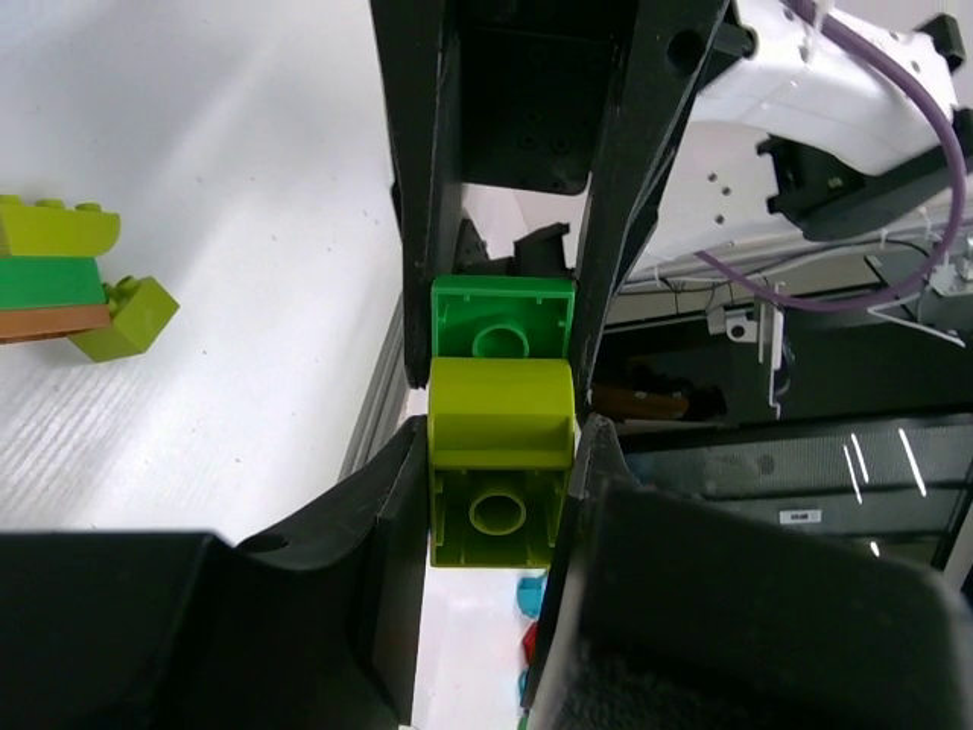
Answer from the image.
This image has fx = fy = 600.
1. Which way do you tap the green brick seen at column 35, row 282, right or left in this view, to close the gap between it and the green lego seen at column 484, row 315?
Right
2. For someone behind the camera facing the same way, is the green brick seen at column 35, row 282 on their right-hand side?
No
